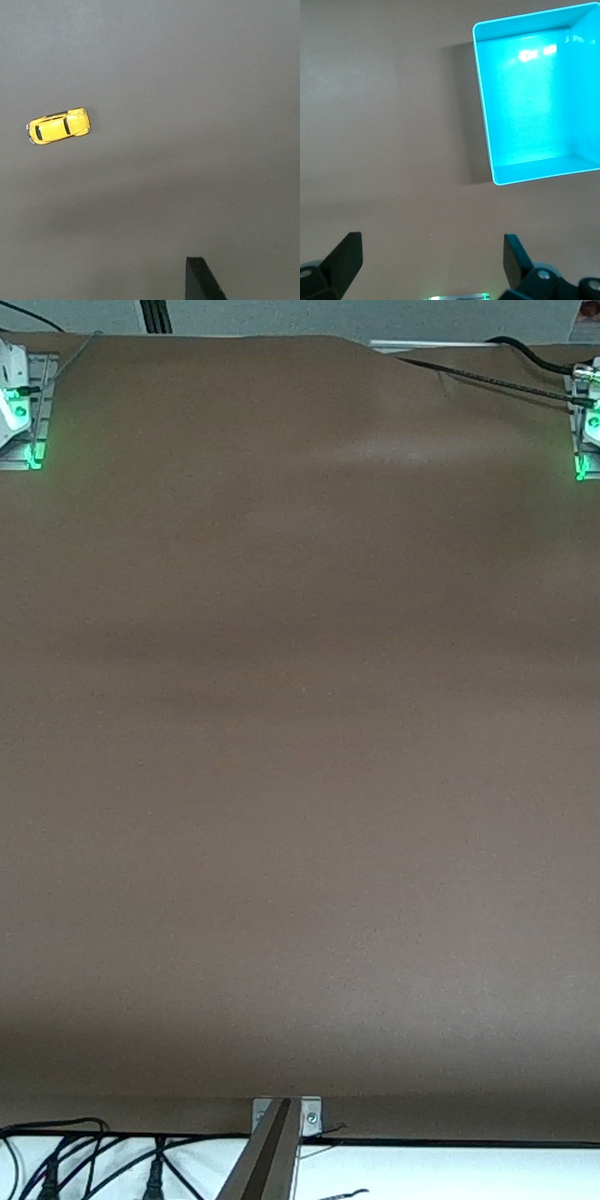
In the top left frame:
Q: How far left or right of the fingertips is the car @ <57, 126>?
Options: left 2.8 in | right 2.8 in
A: left 2.8 in
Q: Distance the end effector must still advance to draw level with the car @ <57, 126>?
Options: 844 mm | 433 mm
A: 433 mm
